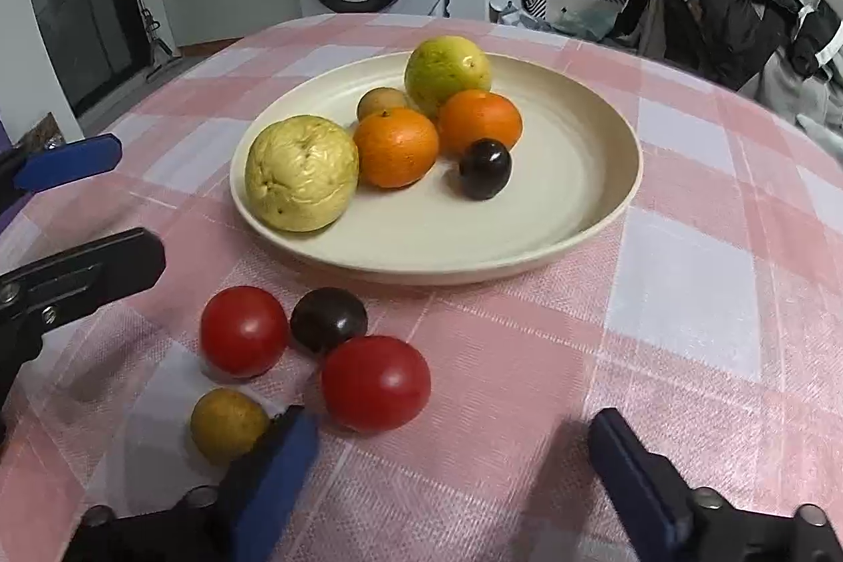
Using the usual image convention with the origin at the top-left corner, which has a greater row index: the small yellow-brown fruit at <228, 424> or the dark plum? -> the small yellow-brown fruit
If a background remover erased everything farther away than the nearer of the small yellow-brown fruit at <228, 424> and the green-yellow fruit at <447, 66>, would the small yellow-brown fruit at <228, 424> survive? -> yes
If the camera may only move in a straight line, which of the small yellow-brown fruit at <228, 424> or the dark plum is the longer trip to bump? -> the dark plum
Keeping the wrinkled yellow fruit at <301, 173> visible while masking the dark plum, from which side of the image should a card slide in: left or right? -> right
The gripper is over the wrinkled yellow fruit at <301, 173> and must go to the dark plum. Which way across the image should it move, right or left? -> right
